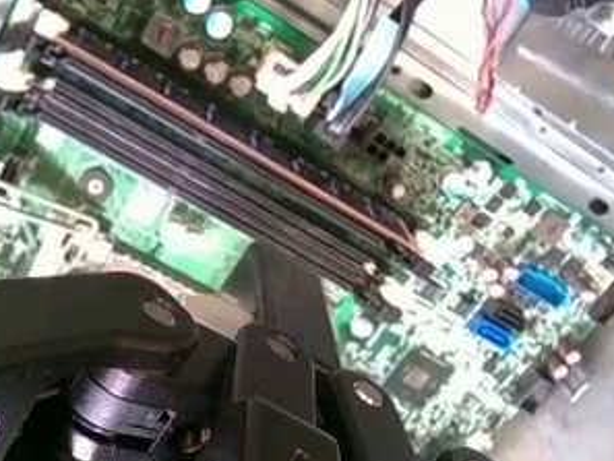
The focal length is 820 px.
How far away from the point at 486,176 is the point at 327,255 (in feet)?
0.205

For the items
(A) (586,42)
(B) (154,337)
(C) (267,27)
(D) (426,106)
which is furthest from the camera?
(D) (426,106)

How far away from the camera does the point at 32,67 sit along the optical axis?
260mm

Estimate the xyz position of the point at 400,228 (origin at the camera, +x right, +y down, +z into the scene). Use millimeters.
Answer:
(31, 0, 286)

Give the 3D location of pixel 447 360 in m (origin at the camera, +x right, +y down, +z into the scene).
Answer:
(0.056, 0.053, 0.330)

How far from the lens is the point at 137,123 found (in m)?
0.275

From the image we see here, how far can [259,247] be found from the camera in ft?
0.517

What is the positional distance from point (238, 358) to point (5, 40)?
18.2 centimetres

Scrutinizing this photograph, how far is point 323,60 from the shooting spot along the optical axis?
0.238 meters

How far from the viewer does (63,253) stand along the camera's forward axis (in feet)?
0.943

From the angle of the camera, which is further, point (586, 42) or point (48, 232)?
point (48, 232)

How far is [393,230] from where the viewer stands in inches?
11.06

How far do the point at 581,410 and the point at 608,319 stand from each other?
37 millimetres

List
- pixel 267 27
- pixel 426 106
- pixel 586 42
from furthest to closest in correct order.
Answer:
pixel 426 106
pixel 267 27
pixel 586 42

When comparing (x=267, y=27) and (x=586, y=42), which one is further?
(x=267, y=27)

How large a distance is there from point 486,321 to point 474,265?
0.072ft

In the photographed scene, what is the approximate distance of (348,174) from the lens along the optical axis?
0.974 feet

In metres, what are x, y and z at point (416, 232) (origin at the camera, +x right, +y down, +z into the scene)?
(0.037, 0.001, 0.289)

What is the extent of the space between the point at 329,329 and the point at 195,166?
0.148 m

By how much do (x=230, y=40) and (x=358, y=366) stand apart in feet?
0.445

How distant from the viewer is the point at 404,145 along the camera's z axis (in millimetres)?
294

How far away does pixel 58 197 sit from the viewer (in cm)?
28.5
